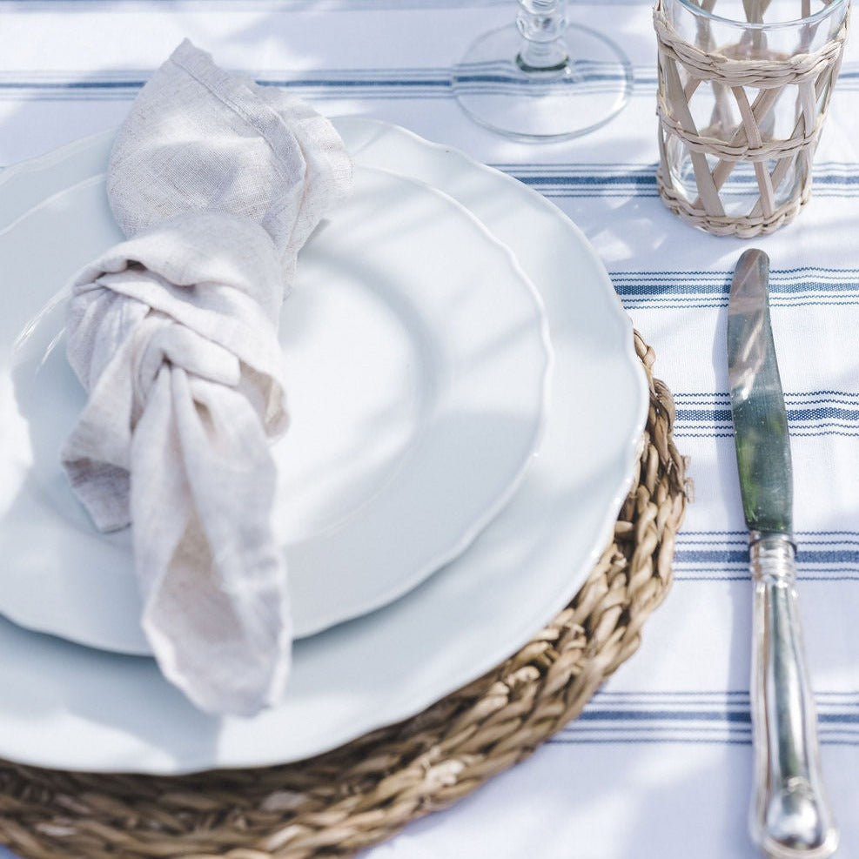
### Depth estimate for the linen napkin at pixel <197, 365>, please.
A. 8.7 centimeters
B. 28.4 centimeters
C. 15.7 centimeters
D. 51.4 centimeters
D

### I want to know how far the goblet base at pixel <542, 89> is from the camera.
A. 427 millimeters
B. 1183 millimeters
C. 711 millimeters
C

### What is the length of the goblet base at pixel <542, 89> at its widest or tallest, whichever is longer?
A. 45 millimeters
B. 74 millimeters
B

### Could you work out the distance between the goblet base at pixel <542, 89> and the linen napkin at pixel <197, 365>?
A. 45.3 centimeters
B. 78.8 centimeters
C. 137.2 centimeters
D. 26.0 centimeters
D

